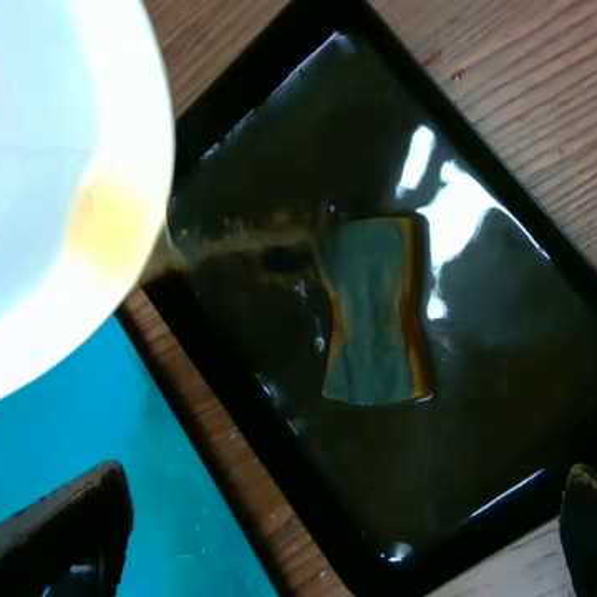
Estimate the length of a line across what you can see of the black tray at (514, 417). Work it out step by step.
Physical span ≈ 27.5 cm
Opposite edges: (194, 103), (549, 518)
Span in pixels = √((549 - 194)² + (518 - 103)²) = 546 px
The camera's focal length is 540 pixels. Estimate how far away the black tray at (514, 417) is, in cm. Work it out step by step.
Depth = focal length · physical span / span in pixels = 540 · 27.5 / 546 = 27.2 cm
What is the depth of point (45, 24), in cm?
12.8
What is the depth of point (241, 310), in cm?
31.9
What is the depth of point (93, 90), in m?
0.137
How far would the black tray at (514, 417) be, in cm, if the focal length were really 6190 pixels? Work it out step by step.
Depth = focal length · physical span / span in pixels = 6190 · 27.5 / 546 = 311.8 cm
